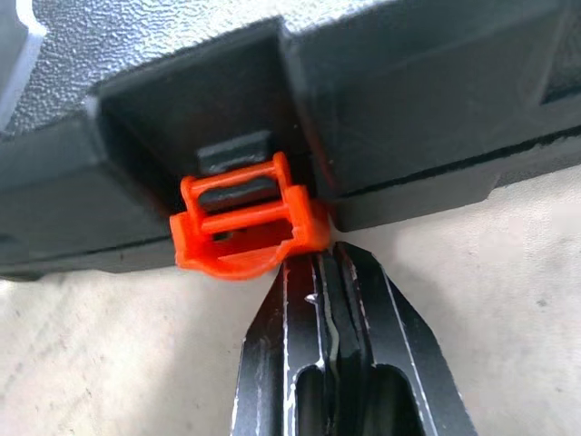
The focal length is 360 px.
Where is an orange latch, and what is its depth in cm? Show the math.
Pixel: (269, 232)
Edge pixels: (233, 170), (260, 273)
Span in the image = √((260 - 233)² + (273 - 170)²) = 106 px
True span ≈ 2.1 cm
Depth = focal length · true span / span in the image = 360 · 2.1 / 106 = 7.1 cm
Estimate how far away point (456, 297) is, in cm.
8.2
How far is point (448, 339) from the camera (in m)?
0.079
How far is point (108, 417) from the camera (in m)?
0.099
